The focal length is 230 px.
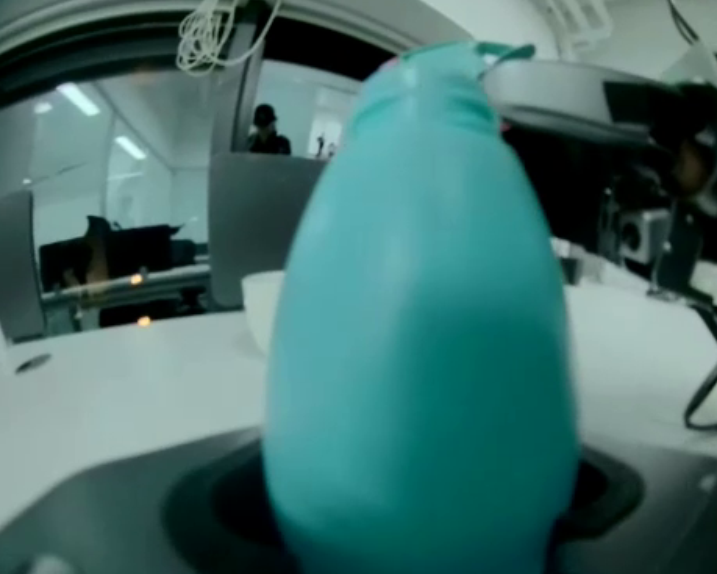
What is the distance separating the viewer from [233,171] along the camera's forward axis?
340 millimetres

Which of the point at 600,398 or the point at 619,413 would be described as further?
the point at 600,398

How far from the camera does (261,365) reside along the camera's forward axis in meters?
0.222

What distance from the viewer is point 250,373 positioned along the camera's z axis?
0.678ft

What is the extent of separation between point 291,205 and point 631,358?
1.755 ft

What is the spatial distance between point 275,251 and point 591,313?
62.4cm

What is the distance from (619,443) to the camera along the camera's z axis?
0.072 metres

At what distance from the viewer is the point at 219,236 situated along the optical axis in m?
0.353

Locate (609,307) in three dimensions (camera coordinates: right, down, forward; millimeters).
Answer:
(619, 38, 378)

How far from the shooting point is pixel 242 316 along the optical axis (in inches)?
14.62

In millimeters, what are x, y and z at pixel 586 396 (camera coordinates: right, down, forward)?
(185, 90, 124)

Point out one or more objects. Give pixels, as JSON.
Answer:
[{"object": "teal spray bottle", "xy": [422, 376]}]

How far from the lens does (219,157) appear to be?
0.327 m

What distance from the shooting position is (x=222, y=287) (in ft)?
1.205

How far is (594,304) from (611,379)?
452 millimetres

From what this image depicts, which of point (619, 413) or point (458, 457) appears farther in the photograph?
point (619, 413)

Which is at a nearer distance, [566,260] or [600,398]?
[600,398]
